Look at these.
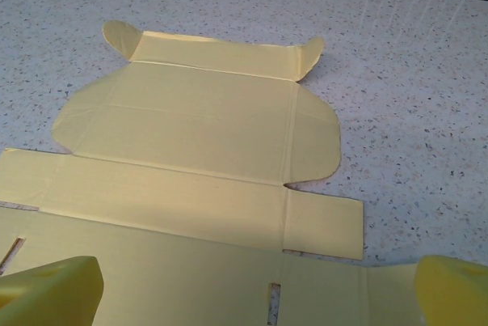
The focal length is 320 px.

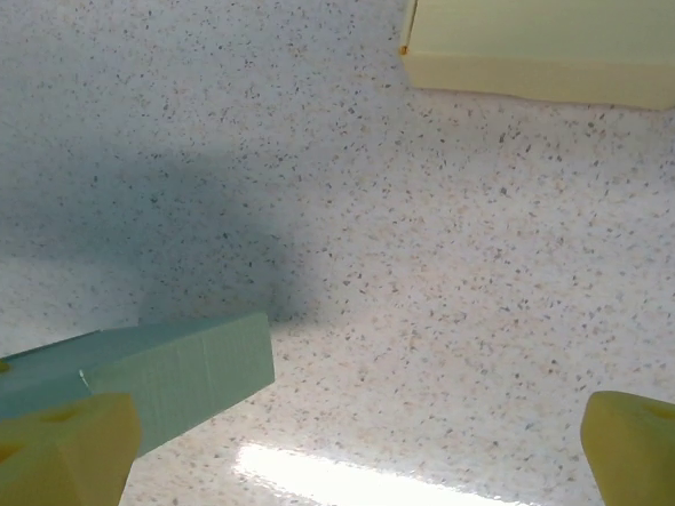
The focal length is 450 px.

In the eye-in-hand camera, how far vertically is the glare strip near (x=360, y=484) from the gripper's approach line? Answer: Down by 17.9 cm.
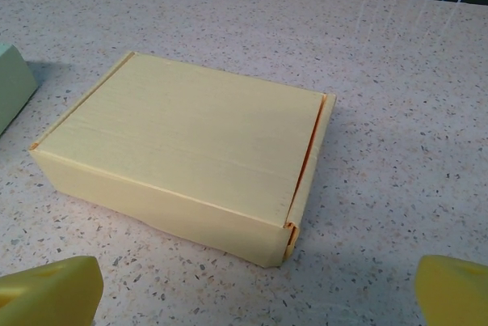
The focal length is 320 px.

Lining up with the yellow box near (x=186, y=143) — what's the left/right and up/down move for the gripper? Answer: Left by 3.8 cm and up by 0.1 cm.
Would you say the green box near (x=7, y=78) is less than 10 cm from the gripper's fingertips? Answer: No.
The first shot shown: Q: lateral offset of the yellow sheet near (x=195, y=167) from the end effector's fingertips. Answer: Left by 4.0 cm.
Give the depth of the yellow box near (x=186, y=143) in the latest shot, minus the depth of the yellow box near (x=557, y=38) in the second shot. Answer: -4.5 cm.
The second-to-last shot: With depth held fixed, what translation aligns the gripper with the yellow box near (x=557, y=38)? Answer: Right by 9.9 cm and up by 6.9 cm.
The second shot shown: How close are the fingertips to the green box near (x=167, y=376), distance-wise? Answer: 11.9 cm.
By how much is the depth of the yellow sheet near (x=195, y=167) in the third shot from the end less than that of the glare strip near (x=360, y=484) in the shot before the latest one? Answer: 6.1 cm.
